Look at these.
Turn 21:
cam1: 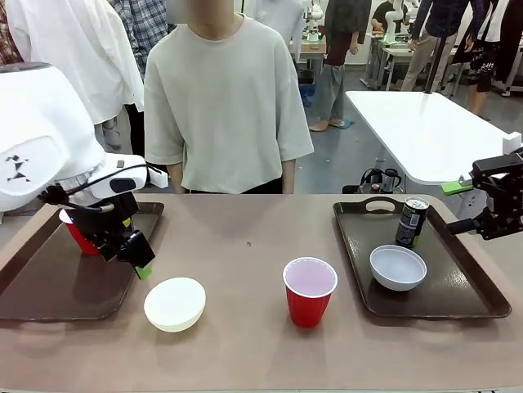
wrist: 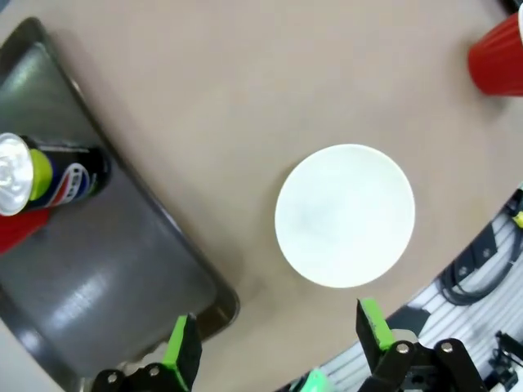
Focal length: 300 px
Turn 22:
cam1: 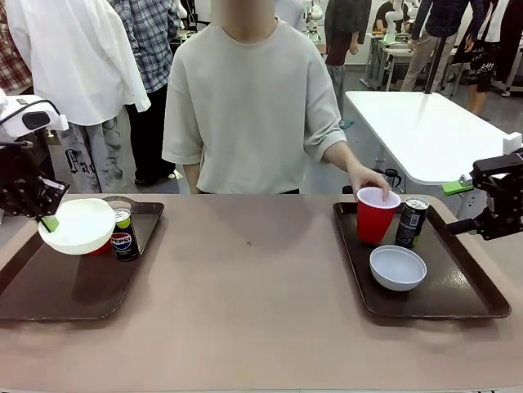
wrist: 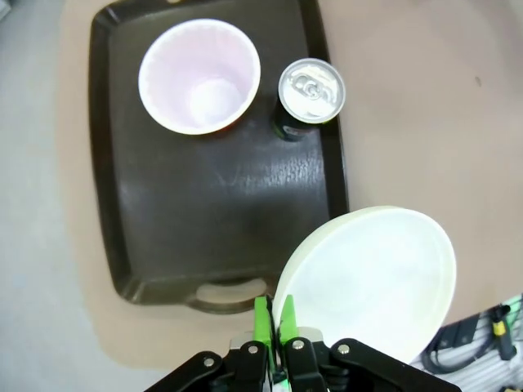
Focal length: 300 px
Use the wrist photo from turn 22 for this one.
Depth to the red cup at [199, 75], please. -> 30.3 cm.
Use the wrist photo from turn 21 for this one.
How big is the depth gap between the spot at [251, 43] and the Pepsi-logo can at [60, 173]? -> 7.4 cm.
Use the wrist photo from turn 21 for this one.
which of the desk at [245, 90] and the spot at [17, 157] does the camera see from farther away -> The desk at [245, 90].
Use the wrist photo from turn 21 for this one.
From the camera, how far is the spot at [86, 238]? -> 25.8 cm.
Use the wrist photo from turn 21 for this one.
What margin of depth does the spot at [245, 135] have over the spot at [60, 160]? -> 8.7 cm.
